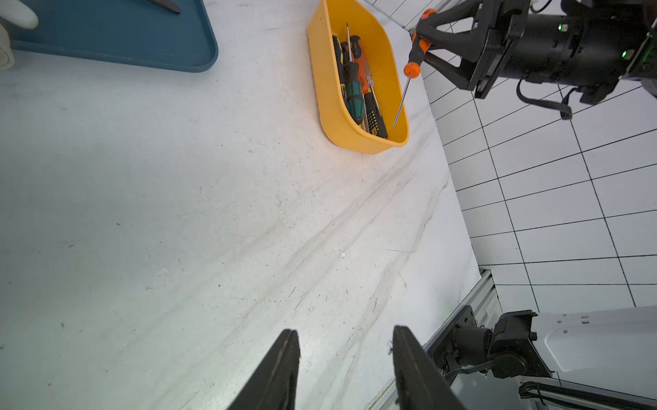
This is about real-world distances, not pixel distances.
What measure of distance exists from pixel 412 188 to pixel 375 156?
0.12 meters

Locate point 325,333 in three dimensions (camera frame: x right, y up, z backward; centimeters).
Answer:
(-1.7, -14.8, -28.5)

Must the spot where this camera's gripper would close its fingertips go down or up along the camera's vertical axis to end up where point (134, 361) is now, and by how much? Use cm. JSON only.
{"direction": "down", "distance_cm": 6.0}

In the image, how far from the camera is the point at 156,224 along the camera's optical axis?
200 mm

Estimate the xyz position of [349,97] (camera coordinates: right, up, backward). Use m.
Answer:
(0.016, 0.165, -0.372)

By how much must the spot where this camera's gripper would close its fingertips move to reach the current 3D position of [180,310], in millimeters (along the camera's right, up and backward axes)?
(-137, -34, -103)

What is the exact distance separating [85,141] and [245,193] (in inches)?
4.99

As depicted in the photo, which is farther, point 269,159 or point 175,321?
point 269,159

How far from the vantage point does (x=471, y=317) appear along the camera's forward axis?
1.706 ft

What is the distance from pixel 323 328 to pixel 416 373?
24.2 centimetres

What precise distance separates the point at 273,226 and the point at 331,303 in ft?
0.40

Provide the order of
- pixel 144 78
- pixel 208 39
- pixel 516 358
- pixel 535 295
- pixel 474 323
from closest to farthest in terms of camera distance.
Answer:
pixel 144 78, pixel 208 39, pixel 516 358, pixel 474 323, pixel 535 295

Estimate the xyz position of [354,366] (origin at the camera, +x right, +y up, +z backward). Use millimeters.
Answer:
(19, -198, -303)

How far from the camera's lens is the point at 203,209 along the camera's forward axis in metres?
0.23

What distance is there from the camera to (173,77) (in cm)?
23.4

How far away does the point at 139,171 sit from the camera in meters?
0.20

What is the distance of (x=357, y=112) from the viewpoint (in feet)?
1.21

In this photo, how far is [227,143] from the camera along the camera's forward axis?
0.26 meters

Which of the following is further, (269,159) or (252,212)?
(269,159)

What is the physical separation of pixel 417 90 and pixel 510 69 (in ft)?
1.46

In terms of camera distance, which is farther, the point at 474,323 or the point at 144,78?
the point at 474,323

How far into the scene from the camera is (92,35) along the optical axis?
0.20m

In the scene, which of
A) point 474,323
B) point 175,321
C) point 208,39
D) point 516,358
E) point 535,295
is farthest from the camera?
point 535,295

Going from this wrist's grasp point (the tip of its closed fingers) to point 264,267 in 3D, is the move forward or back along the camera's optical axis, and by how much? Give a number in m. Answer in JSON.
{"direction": "forward", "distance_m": 0.158}

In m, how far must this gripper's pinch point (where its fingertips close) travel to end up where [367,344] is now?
0.27

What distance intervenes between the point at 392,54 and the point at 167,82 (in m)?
0.36

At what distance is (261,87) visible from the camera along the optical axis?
0.30 metres
